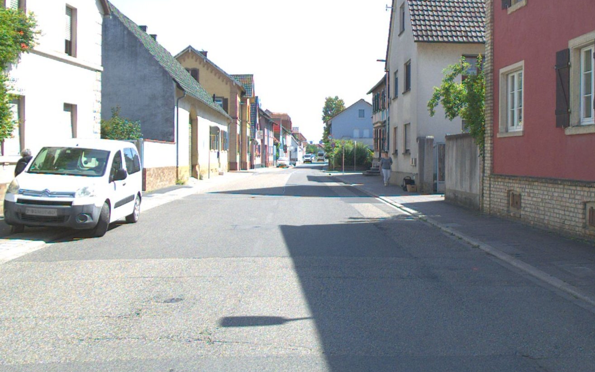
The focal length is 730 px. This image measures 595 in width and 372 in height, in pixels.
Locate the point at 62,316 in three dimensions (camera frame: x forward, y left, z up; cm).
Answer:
(713, 220, -116)

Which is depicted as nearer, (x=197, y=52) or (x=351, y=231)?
(x=351, y=231)

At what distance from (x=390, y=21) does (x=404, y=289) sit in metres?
29.8

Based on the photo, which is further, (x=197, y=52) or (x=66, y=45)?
(x=197, y=52)

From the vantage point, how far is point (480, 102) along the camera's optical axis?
1804cm

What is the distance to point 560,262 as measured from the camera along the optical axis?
1007cm

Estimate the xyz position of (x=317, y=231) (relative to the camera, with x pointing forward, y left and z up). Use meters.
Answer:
(14.86, -0.40, -0.87)

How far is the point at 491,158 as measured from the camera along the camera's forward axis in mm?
17890

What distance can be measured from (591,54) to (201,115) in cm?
3382

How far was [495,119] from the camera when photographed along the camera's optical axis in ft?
58.3

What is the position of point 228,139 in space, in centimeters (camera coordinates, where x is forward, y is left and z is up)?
(6289, 588, 382)

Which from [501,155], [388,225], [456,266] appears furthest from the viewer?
[501,155]

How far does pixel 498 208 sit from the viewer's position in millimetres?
17430

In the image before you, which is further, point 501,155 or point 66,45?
point 66,45

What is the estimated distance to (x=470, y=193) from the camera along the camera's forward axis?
20.4 meters

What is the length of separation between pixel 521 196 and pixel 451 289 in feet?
26.2

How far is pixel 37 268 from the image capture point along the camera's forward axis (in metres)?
10.4

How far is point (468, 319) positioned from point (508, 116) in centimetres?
1130

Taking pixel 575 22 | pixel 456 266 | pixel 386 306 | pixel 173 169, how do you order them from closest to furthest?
pixel 386 306 < pixel 456 266 < pixel 575 22 < pixel 173 169

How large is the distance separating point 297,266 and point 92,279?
8.63 ft

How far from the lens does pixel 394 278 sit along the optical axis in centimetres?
913

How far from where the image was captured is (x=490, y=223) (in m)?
15.6

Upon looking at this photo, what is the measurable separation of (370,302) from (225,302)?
1500mm
